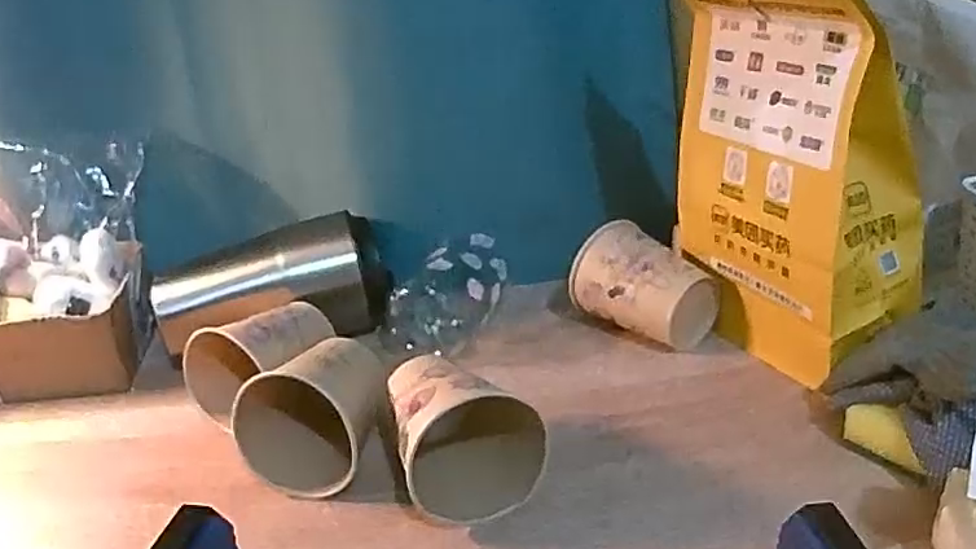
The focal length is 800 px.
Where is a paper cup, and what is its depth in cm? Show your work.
Pixel: (629, 279)
Opposite edges: (581, 249), (707, 333)
Size in the image = √((707 − 581)² + (333 − 249)²) = 151 px
Actual size ≈ 10.2 cm
Depth = focal length × actual size ÷ size in the image = 800 × 10.2 ÷ 151 = 54.0 cm
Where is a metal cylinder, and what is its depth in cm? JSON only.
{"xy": [320, 260], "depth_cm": 53.5}
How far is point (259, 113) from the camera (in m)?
0.58
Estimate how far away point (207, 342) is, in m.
0.46
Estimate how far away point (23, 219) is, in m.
0.53
